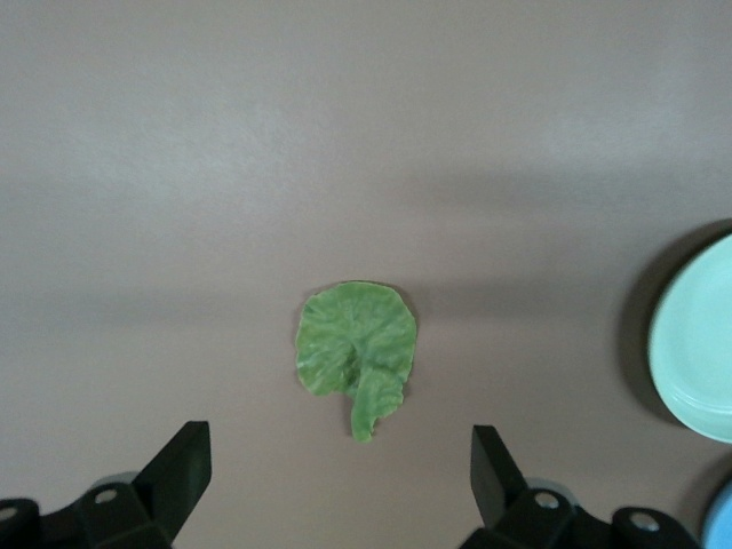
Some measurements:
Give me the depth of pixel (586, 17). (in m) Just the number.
0.334

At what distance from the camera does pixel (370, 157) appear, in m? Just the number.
0.357

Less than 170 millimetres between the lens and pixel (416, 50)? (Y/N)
N

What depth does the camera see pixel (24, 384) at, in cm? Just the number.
40.0

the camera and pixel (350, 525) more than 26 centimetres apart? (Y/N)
Y

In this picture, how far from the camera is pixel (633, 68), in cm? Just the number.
34.2

